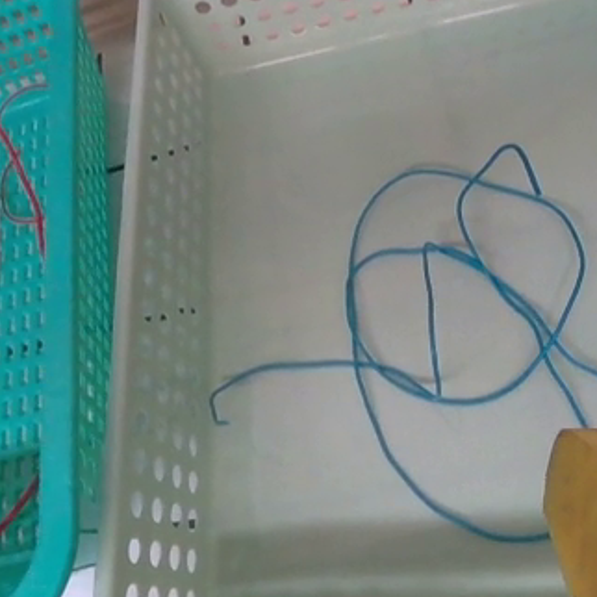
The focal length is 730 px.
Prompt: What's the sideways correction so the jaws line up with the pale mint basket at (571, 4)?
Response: right 17.3 centimeters

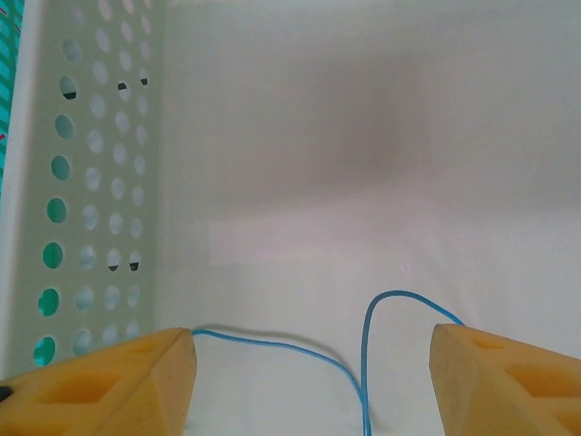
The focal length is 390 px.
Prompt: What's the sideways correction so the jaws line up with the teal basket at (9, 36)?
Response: left 13.3 centimeters

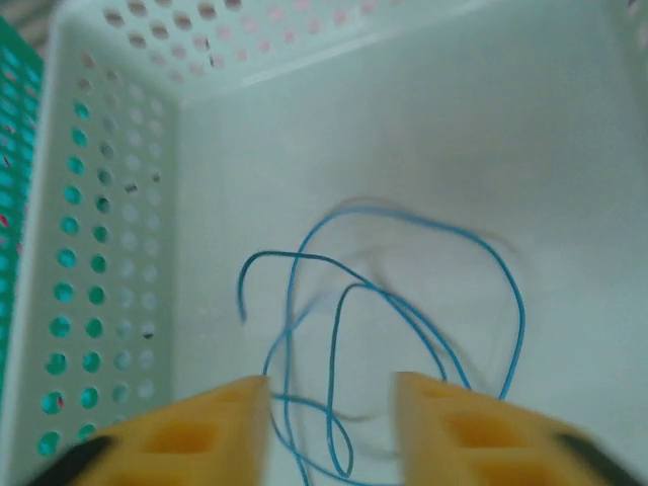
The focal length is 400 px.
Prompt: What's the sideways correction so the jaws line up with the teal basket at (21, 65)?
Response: left 17.1 centimeters

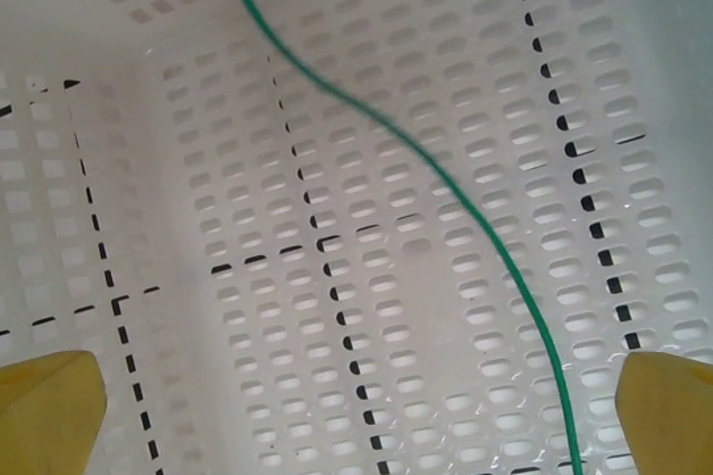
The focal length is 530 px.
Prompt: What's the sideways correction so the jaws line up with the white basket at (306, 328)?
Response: left 2.0 centimeters

